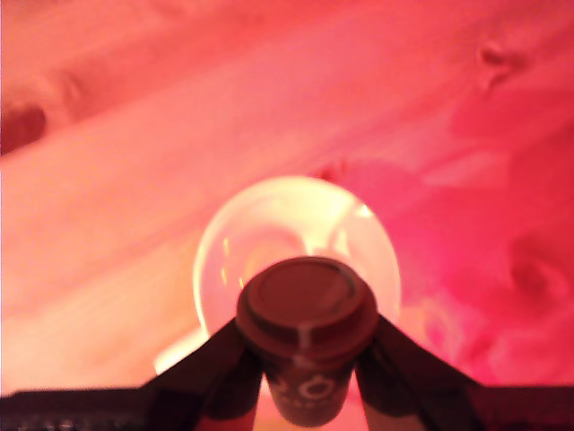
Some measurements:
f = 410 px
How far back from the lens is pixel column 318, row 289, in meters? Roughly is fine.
0.09 m, roughly.

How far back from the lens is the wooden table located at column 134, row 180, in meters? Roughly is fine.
0.25 m, roughly.

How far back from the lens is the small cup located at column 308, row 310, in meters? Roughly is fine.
0.09 m, roughly.

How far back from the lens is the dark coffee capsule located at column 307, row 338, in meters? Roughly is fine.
0.08 m, roughly.

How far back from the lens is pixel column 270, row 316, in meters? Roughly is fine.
0.09 m, roughly.

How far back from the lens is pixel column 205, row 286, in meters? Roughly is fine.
0.16 m, roughly.

